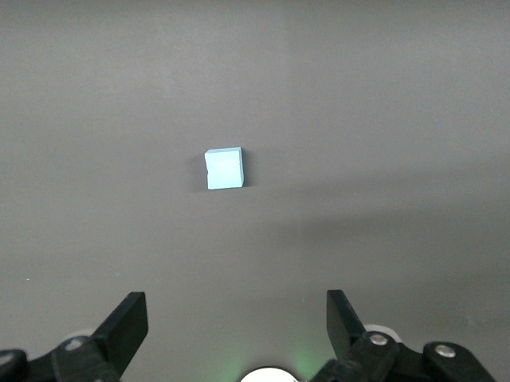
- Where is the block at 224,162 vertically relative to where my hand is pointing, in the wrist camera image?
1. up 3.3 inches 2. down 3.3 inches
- 1
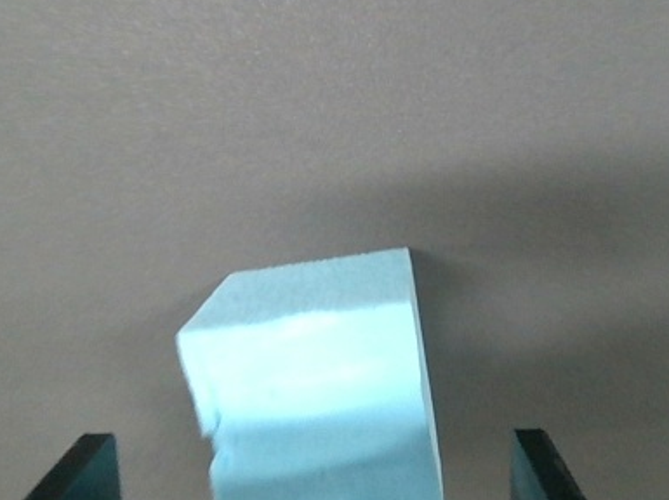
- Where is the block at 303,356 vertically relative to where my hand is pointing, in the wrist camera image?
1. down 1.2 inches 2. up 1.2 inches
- 2
